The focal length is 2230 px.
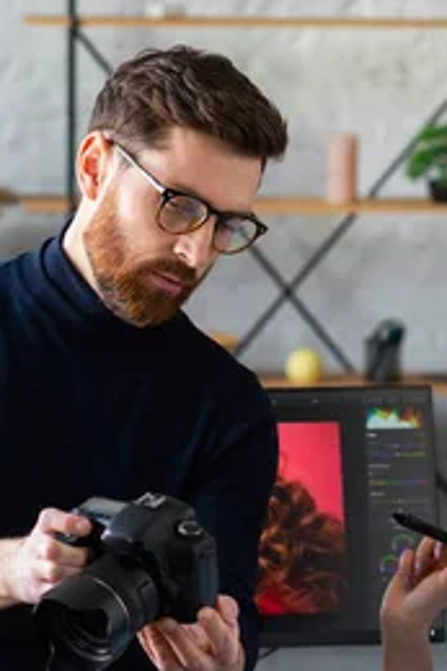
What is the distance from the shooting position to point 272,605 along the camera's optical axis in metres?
3.00

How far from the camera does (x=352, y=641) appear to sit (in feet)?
9.89

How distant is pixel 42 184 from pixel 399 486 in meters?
2.80

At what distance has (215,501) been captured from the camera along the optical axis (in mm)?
2420

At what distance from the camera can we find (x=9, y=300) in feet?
7.77

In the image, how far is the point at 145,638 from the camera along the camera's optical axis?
7.14ft

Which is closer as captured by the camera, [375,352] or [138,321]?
[138,321]

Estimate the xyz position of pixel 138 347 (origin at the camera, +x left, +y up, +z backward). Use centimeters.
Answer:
(9, -1, -239)

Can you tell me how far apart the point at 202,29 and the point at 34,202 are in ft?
2.24

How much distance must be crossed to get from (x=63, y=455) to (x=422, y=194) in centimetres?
361

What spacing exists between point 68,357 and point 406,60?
356 cm

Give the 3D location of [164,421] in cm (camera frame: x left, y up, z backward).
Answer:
(6, -9, -238)

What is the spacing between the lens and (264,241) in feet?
19.1

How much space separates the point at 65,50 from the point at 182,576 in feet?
12.5

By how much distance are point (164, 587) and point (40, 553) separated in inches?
5.4

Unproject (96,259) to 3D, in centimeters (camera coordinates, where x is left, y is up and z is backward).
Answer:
(13, 8, -235)

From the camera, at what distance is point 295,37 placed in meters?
5.74

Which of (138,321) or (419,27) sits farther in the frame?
(419,27)

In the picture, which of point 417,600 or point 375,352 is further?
point 375,352

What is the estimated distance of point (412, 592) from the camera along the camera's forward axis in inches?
95.4

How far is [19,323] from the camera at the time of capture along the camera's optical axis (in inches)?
92.5
